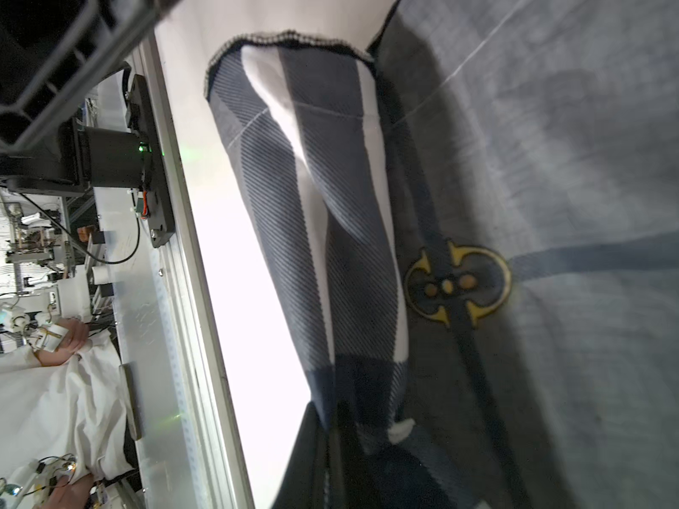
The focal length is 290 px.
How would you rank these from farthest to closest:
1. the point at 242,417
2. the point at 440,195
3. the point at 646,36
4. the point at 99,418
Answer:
the point at 99,418, the point at 242,417, the point at 440,195, the point at 646,36

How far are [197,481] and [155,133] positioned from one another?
39.3 centimetres

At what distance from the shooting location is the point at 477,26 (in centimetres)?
9.4

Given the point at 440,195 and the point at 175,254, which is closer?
the point at 440,195

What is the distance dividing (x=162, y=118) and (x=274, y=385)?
0.30m

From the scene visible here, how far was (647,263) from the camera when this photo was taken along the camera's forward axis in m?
0.07

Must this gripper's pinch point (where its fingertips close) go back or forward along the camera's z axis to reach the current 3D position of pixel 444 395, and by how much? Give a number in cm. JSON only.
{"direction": "forward", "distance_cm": 2.2}

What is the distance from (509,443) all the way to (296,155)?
0.374 ft

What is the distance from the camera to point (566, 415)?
3.45 inches

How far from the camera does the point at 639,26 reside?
72 millimetres

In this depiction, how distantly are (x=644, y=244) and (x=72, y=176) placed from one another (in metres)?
0.39

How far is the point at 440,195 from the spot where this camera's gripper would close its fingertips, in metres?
0.08

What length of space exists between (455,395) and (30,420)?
113.4 centimetres

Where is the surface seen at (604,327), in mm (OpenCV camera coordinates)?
(69, 18, 79)

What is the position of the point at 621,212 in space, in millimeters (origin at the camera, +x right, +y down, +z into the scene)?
(70, -10, 76)

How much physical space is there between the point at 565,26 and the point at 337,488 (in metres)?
0.12

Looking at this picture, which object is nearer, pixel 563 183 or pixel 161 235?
pixel 563 183

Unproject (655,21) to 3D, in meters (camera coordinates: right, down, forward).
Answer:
(0.073, -0.050, 0.070)

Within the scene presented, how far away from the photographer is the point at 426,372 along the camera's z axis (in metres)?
0.12

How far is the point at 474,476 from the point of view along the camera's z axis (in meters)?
0.11

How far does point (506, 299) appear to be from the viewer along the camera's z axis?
9.6 cm

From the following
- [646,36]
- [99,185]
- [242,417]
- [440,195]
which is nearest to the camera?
[646,36]

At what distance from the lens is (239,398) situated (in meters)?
0.25

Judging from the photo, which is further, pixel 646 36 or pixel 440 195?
pixel 440 195

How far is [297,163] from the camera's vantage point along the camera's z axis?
87 millimetres

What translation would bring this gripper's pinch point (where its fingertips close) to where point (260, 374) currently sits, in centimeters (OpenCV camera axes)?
(-5.6, 3.6, 12.2)

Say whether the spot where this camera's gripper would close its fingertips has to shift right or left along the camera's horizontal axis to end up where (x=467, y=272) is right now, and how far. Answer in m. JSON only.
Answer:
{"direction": "right", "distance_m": 0.051}
